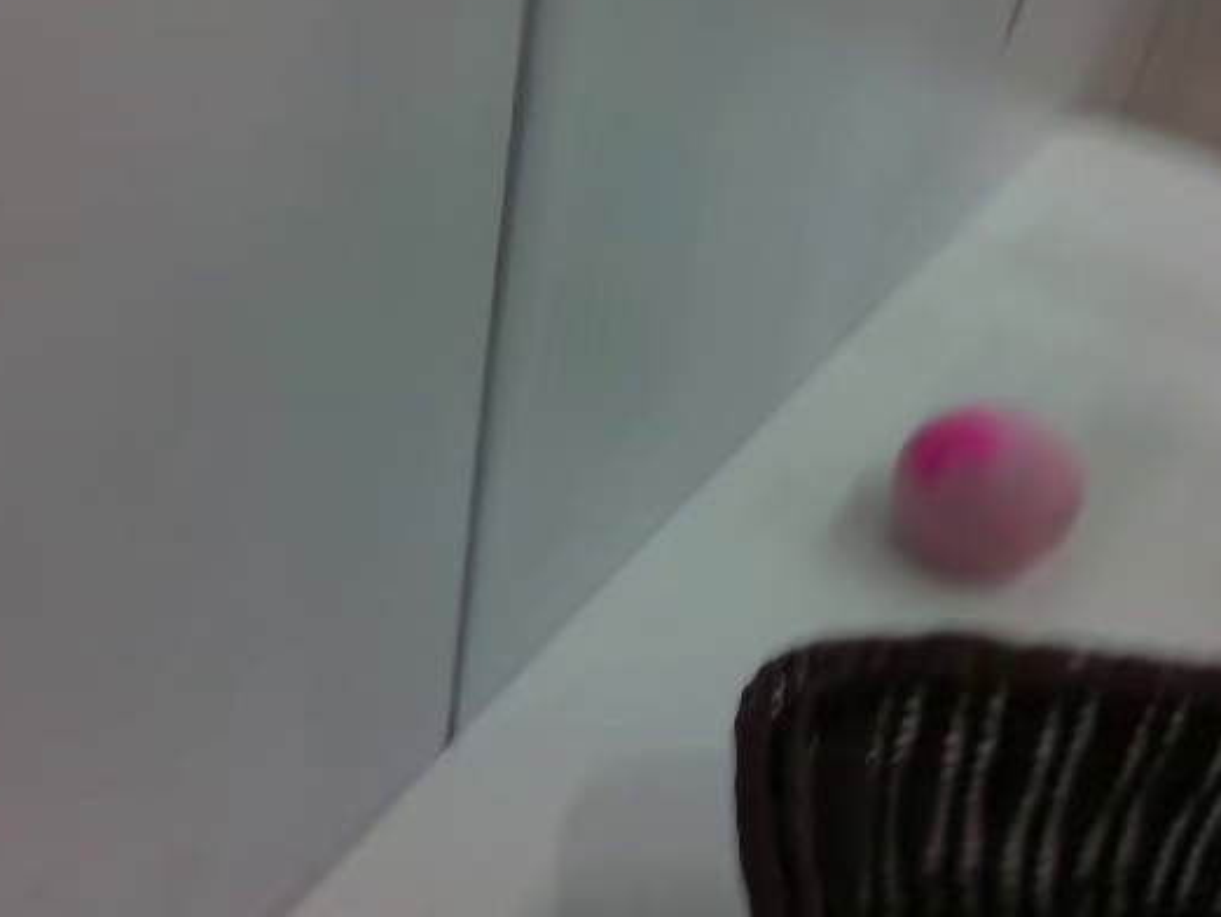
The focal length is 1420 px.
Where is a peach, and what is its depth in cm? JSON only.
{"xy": [985, 487], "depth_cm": 50.6}
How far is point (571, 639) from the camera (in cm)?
48.5
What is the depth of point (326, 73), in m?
0.25
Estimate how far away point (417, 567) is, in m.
0.37
